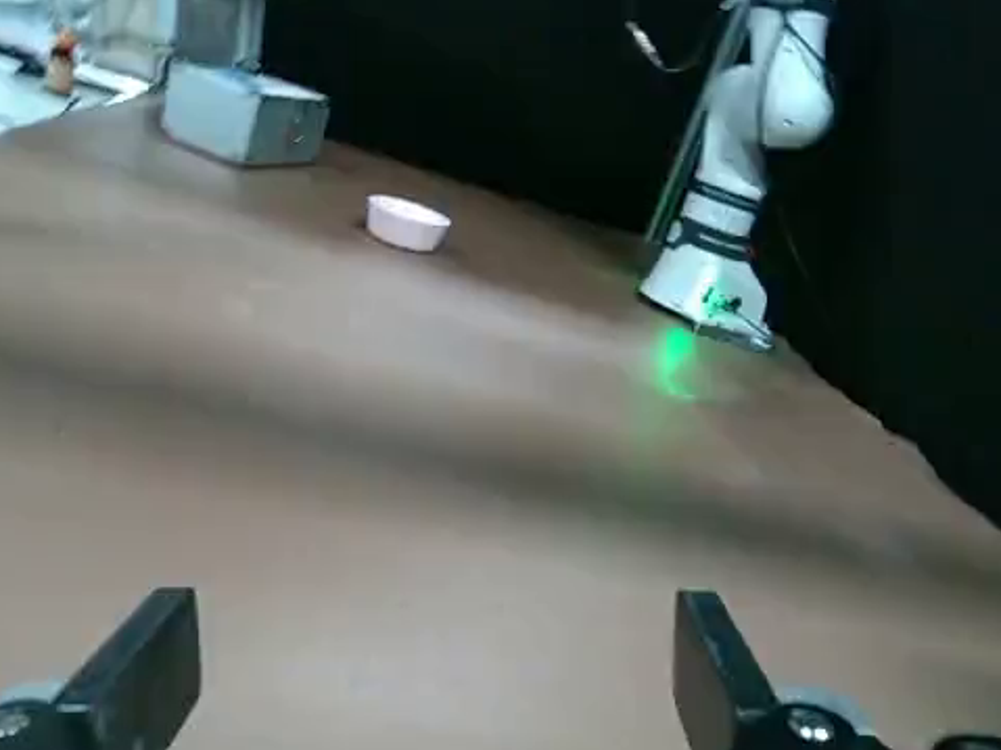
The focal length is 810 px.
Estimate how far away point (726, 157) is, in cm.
123.1
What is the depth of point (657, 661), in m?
0.455
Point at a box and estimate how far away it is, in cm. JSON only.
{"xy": [253, 120], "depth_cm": 124.0}
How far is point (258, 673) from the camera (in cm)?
35.5
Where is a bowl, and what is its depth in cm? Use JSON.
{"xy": [406, 224], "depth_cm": 111.4}
